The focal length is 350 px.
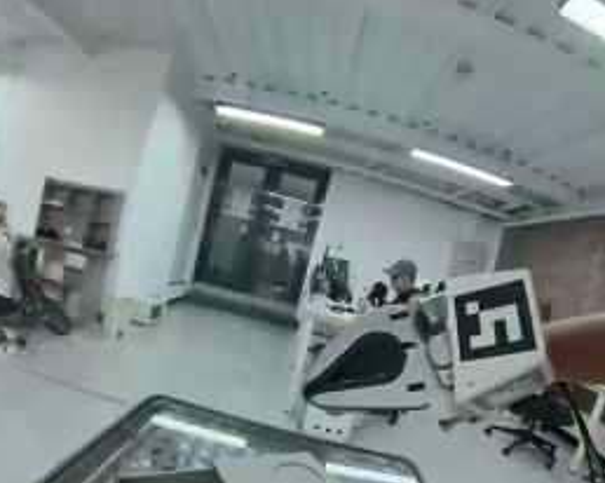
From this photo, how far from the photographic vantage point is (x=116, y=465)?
44.5 cm

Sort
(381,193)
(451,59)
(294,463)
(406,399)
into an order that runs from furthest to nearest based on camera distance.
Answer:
(381,193), (451,59), (294,463), (406,399)

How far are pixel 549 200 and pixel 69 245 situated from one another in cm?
563.4

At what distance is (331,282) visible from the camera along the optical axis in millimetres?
3420

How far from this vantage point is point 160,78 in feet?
10.67

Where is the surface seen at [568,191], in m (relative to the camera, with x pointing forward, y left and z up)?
(4.056, -3.401, 0.770)

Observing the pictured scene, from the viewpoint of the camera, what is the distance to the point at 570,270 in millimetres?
3750

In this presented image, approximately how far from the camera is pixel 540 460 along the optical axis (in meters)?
2.20

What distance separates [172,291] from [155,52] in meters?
2.94

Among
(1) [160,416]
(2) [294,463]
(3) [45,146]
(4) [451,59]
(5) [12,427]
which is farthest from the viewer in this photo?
(3) [45,146]

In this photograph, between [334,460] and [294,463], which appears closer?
[294,463]

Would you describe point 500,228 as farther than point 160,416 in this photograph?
Yes

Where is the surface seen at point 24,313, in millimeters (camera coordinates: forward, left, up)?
(2451, 2322, -509)

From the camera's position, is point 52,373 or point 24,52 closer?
point 52,373

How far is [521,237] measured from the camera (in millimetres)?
4841

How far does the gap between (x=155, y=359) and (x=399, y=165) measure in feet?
11.96

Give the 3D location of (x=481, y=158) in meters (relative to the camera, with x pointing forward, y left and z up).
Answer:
(4.062, -2.125, 1.046)

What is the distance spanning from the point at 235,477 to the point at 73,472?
9.66 inches

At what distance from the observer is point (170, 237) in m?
4.24

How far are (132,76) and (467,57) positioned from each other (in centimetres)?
298.4

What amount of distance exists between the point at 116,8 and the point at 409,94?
9.167 ft

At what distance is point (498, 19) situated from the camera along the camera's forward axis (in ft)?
6.79

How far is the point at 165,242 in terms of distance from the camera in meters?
4.14
